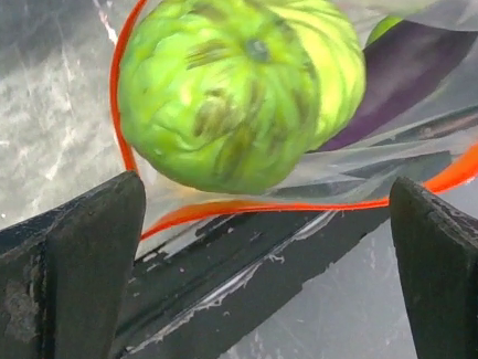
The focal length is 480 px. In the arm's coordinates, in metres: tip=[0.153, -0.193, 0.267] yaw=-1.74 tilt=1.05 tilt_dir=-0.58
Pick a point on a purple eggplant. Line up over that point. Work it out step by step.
Purple eggplant: at (414, 55)
Going straight down, the gripper lands at: (250, 176)
Error right in the image ≈ 0.069 m
Error up in the image ≈ 0.046 m
Image right, in the arm's axes = (cos(yaw), sin(yaw)) = (cos(-1.74), sin(-1.74)) = (-0.168, -0.986)
Image up, in the arm's axes = (-sin(yaw), cos(yaw)) = (0.986, -0.168)
Move = error right * image right + error up * image up = 0.069 * (-0.168, -0.986) + 0.046 * (0.986, -0.168) = (0.034, -0.076) m
Target = tip + move = (0.153, -0.193) + (0.034, -0.076) = (0.187, -0.269) m
Length of the move = sqrt(0.034^2 + (-0.076)^2) = 0.083 m
Lined up already (within 0.02 m)? 0.083 >= 0.02, so no
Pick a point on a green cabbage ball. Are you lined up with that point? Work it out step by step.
Green cabbage ball: at (242, 80)
Going straight down, the gripper lands at: (250, 176)
Error right in the image ≈ -0.009 m
Error up in the image ≈ 0.030 m
Image right, in the arm's axes = (cos(yaw), sin(yaw)) = (cos(-1.74), sin(-1.74)) = (-0.168, -0.986)
Image up, in the arm's axes = (-sin(yaw), cos(yaw)) = (0.986, -0.168)
Move = error right * image right + error up * image up = -0.009 * (-0.168, -0.986) + 0.030 * (0.986, -0.168) = (0.031, 0.004) m
Target = tip + move = (0.153, -0.193) + (0.031, 0.004) = (0.184, -0.189) m
Length of the move = sqrt(0.031^2 + 0.004^2) = 0.031 m
Lined up (within 0.02 m)? 0.031 >= 0.02, so no
